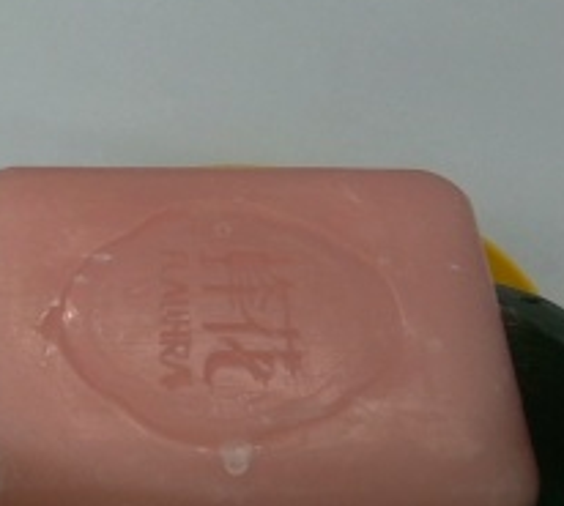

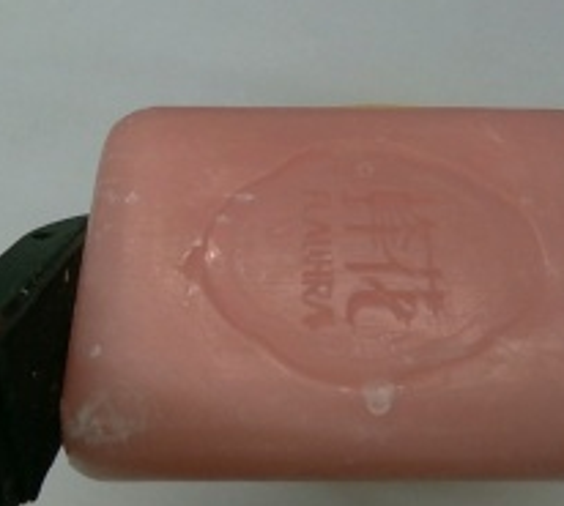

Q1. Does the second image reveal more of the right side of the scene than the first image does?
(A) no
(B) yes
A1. A

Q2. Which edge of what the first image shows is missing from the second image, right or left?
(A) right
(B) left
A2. A

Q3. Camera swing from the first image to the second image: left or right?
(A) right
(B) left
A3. B

